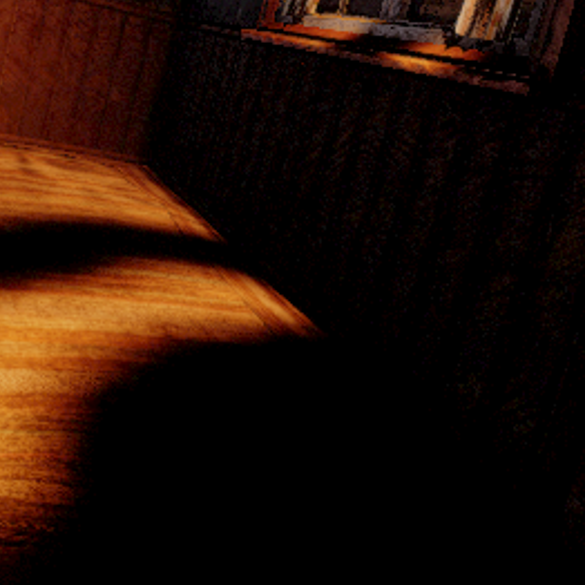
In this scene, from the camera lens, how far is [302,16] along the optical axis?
251 centimetres

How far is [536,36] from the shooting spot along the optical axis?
1531 mm

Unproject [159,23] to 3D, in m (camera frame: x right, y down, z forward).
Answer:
(-0.73, -1.47, 3.63)

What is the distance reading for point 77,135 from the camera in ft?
12.1

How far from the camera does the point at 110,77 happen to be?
11.9 feet

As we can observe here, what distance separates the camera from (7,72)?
3.39m

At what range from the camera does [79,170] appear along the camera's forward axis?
124 inches

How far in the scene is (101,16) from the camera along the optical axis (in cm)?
348

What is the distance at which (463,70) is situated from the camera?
1656 millimetres

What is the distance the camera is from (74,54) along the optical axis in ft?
11.5

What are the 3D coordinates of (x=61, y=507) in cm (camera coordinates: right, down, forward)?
(-35, 30, 115)

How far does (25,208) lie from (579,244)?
177 centimetres

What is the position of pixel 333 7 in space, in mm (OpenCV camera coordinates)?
(1108, -7644, 18043)
